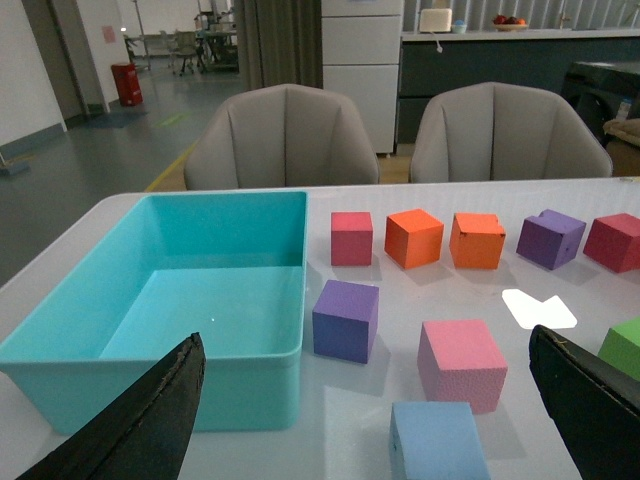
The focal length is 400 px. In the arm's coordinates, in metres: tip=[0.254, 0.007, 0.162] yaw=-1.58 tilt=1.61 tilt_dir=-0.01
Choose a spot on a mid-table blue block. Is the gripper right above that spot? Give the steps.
Mid-table blue block: pixel (434, 442)
Going straight down, the gripper lands: below the image
Offset right in the image: about 0.075 m
Offset up in the image: about 0.101 m
Image right, in the arm's axes = (cos(yaw), sin(yaw)) = (cos(-1.58), sin(-1.58)) = (-0.009, -1.000)
Image up, in the arm's axes = (-sin(yaw), cos(yaw)) = (1.000, -0.009)
Move = offset right * image right + offset up * image up = 0.075 * (-0.009, -1.000) + 0.101 * (1.000, -0.009) = (0.100, -0.076) m
Target = tip + move = (0.254, 0.007) + (0.100, -0.076) = (0.354, -0.069) m
Distance to move = sqrt(0.100^2 + (-0.076)^2) = 0.126 m
Lined up (within 0.02 m)? 0.126 >= 0.02, so no
